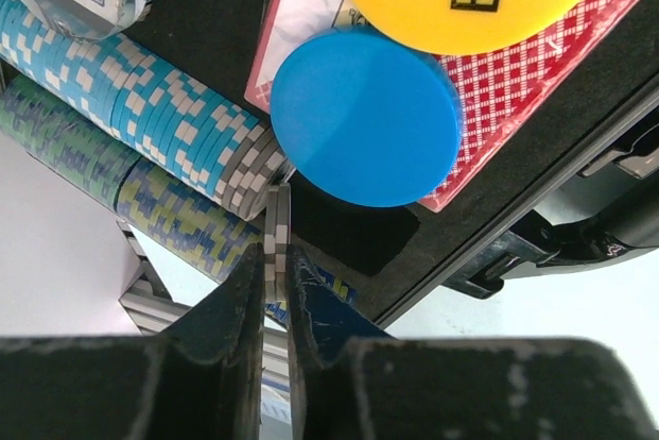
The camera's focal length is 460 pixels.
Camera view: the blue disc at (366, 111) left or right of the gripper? right
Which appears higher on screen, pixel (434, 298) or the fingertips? the fingertips
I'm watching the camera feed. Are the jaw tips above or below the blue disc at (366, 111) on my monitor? below
